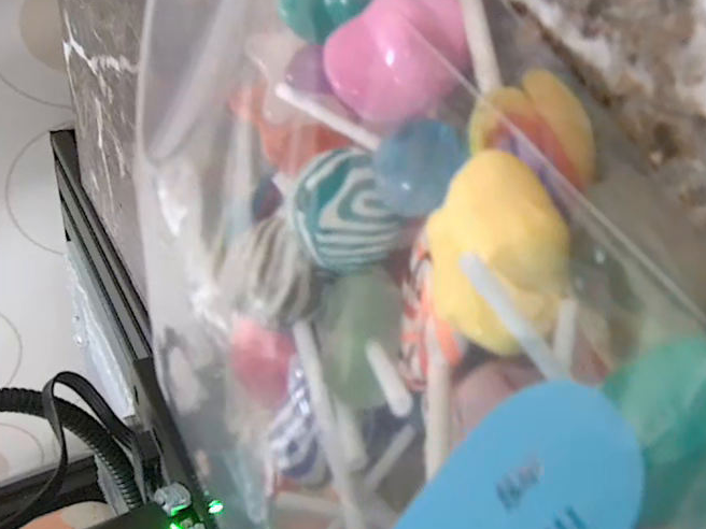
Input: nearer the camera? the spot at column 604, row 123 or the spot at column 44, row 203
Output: spot at column 604, row 123
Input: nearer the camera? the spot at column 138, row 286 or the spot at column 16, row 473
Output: spot at column 138, row 286
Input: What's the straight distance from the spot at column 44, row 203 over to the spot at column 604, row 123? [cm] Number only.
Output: 52.5
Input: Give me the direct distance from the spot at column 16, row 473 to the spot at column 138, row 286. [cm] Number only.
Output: 33.2
